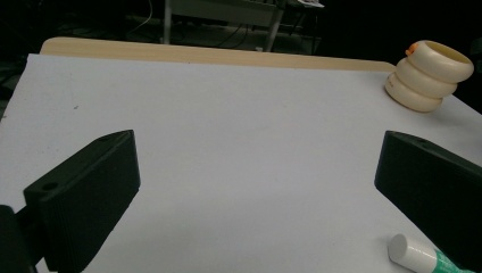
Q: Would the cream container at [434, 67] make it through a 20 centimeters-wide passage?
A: Yep.
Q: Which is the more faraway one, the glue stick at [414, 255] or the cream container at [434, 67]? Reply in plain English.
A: Of the glue stick at [414, 255] and the cream container at [434, 67], the one with the larger depth is the cream container.
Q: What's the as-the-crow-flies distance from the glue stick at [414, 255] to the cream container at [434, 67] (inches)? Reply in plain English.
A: Measured point to point, the glue stick at [414, 255] and the cream container at [434, 67] are 13.1 inches apart.
